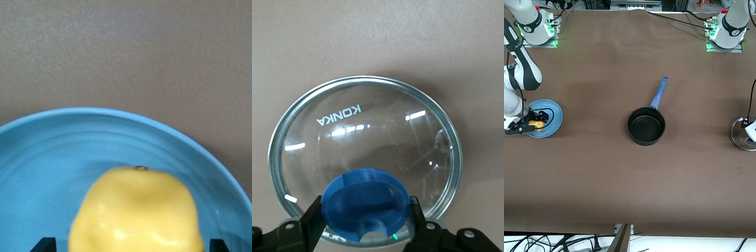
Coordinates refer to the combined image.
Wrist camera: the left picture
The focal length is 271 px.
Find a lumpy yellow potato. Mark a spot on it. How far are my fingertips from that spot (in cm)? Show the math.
Where the fingertips would meet: at (135, 246), depth ≈ 16.4 cm
Lumpy yellow potato: at (137, 241), depth ≈ 13.0 cm
Ahead = object depth - fingertip depth = 13.0 - 16.4 = -3.4 cm
Right of the fingertips ≈ 0.3 cm
Down from the fingertips ≈ -1.5 cm
Distance = √(ahead² + right² + down²) = √((-3.4)² + 0.3² + (-1.5)²) = 3.7 cm
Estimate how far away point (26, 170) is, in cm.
15.6
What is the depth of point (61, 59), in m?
0.154
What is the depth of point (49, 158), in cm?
15.5
